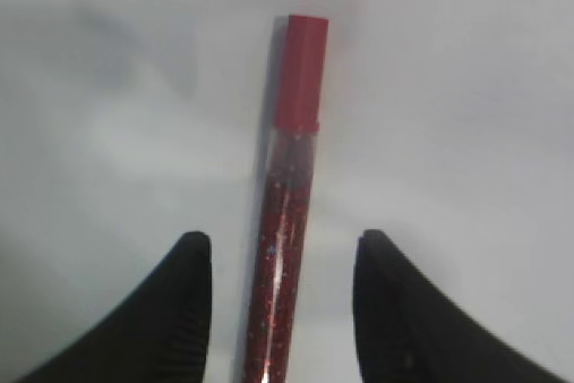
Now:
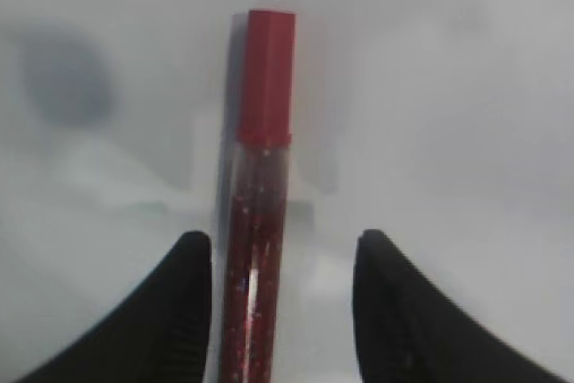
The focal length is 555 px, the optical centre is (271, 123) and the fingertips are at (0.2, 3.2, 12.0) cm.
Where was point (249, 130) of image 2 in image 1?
[284, 118]
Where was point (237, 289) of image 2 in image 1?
[268, 251]
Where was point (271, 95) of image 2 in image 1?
[304, 88]
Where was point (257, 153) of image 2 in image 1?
[290, 137]
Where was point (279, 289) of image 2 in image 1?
[303, 253]
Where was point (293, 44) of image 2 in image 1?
[325, 46]
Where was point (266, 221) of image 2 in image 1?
[294, 195]
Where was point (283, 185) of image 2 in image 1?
[310, 165]
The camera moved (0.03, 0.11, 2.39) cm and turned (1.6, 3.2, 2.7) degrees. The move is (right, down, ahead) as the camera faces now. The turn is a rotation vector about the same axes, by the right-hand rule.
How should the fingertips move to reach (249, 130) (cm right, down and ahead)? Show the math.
Match in image 1: (284, 118)
Lens distortion: small
Corrected for the turn = (284, 118) rotated by (-1.6, -3.2, -2.7) degrees = (253, 134)
Parallax in x = 253 - 249 = 4 px, too small to triangulate
Estimated depth ≈ 13.7 cm
Right of the camera = (x - centre x) * depth / focal length = (249 - 271) * 13.7 / 555 = -0.5 cm
Down from the camera = (y - centre y) * depth / focal length = (130 - 123) * 13.7 / 555 = 0.2 cm
From the fingertips = (right, down, depth) - fingertips = (-0.5, 0.2, 13.7) - (0.2, 3.2, 12.0) = (-0.7, -3.0, 1.7) cm
Is that point where the fingertips would close? no
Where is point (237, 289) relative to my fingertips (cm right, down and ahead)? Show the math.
Match in image 1: (268, 251)
Lens distortion: small
Corrected for the turn = (268, 251) rotated by (-1.6, -3.2, -2.7) degrees = (243, 268)
Parallax in y = 268 - 289 = -21 px
Pixels from centre = 268 - 123 = 145 px
Depth = (focal length * move down - pixels from centre * move ahead) / parallax = (555 * 0.11 - 145 * 2.39) / (-21) = (61.05 - 346.55) / (-21) = -285.5 / (-21) = 13.6 cm
Right of the camera = (x - centre x) * depth / focal length = (237 - 271) * 13.6 / 555 = -0.8 cm
Down from the camera = (y - centre y) * depth / focal length = (289 - 123) * 13.6 / 555 = 4.1 cm
From the fingertips = (right, down, depth) - fingertips = (-0.8, 4.1, 13.6) - (0.2, 3.2, 12.0) = (-1.0, 0.9, 1.6) cm
Is that point where the fingertips would close? maybe
